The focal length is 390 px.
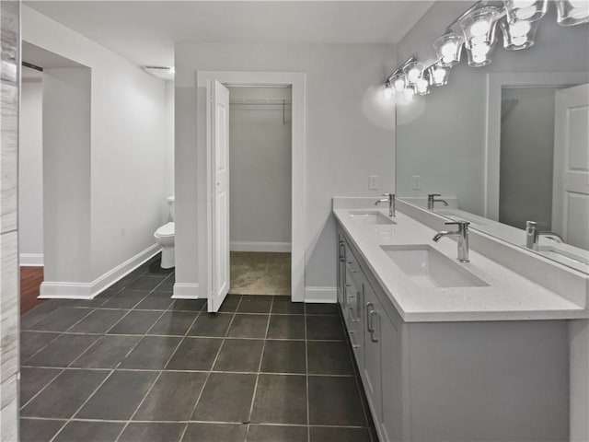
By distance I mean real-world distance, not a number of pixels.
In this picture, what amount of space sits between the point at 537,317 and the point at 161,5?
295cm

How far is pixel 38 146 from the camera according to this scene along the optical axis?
4.81m

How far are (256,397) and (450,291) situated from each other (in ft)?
4.33

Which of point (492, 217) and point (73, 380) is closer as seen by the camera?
point (492, 217)

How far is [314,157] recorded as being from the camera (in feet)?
12.0

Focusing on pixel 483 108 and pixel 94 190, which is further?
pixel 94 190

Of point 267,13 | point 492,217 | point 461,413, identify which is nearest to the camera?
point 461,413

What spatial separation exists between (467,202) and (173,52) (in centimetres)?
317

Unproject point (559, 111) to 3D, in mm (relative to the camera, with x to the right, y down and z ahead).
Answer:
(944, -389, 1389)

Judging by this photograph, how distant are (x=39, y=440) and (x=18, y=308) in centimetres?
135

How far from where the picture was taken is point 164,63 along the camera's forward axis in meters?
4.38

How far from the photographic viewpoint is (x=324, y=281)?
3.77 m

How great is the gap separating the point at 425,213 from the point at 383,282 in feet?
4.62

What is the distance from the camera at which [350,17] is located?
2953 mm

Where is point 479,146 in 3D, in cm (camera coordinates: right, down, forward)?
(95, -38, 201)

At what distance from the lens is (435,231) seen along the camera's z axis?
98.3 inches

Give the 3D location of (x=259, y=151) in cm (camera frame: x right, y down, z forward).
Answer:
(-51, -101, 563)

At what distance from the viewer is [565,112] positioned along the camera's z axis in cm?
135

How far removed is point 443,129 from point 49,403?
2.80 metres

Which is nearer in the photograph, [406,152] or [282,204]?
[406,152]

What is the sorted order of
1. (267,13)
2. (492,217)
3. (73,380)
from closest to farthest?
(492,217)
(73,380)
(267,13)

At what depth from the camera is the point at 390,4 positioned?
8.92 feet

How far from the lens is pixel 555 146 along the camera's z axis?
1413 mm
